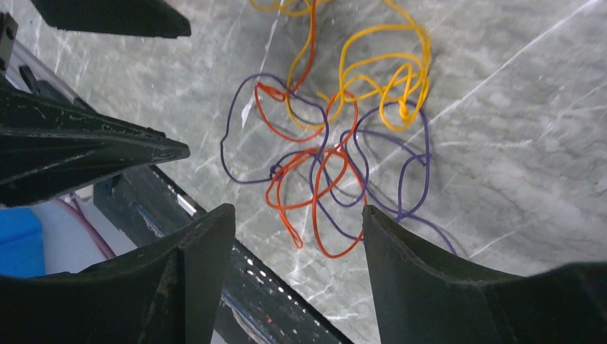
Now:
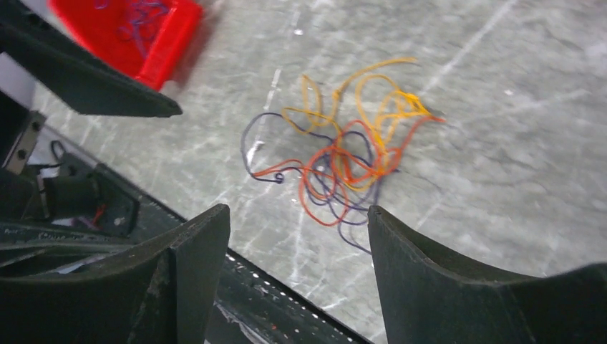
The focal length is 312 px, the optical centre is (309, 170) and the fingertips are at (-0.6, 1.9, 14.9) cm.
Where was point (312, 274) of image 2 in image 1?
[317, 278]
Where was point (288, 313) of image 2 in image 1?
[286, 310]
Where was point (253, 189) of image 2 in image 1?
[248, 160]
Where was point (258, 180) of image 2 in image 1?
[254, 150]
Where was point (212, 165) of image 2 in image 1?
[198, 119]
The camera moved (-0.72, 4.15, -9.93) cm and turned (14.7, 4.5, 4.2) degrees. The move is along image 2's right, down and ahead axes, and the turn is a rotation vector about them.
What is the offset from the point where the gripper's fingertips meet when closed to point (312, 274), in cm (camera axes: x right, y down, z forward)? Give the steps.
In image 1: (317, 278)
Lens distortion: small
With the camera's turn undone = (317, 278) rotated by (-14.7, -4.5, -4.2) degrees = (304, 379)
Shift in y = 379 − 274 = 105 px
Pixels from centre = 379 − 170 = 209 px
Depth = (focal length × move down − pixels from centre × move ahead) ÷ shift = (312 × 4.15 − 209 × (-9.93)) ÷ 105 = (1294.8 − (-2075.37)) ÷ 105 = 3370.17 ÷ 105 = 32.1 cm
Right of the camera = (x − centre x) × depth ÷ focal length = (312 − 309) × 32.1 ÷ 312 = 0.3 cm
Down from the camera = (y − centre y) × depth ÷ focal length = (274 − 170) × 32.1 ÷ 312 = 10.7 cm
Offset = (right, down, depth) − fingertips = (0.3, 10.7, 32.1) − (-0.6, 1.9, 14.9) = (0.9, 8.8, 17.2) cm
Between the fingers? no
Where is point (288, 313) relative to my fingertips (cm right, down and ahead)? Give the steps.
In image 1: (286, 310)
Lens distortion: small
With the camera's turn undone = (286, 310) rotated by (-14.7, -4.5, -4.2) degrees = (270, 426)
Shift in y = 426 − 313 = 113 px
Pixels from centre = 426 − 170 = 256 px
Depth = (focal length × move down − pixels from centre × move ahead) ÷ shift = (312 × 4.15 − 256 × (-9.93)) ÷ 113 = (1294.8 − (-2542.08)) ÷ 113 = 3836.88 ÷ 113 = 34.0 cm
Right of the camera = (x − centre x) × depth ÷ focal length = (288 − 309) × 34.0 ÷ 312 = -2.3 cm
Down from the camera = (y − centre y) × depth ÷ focal length = (313 − 170) × 34.0 ÷ 312 = 15.6 cm
Offset = (right, down, depth) − fingertips = (-2.3, 15.6, 34.0) − (-0.6, 1.9, 14.9) = (-1.7, 13.7, 19.1) cm
Between the fingers? no
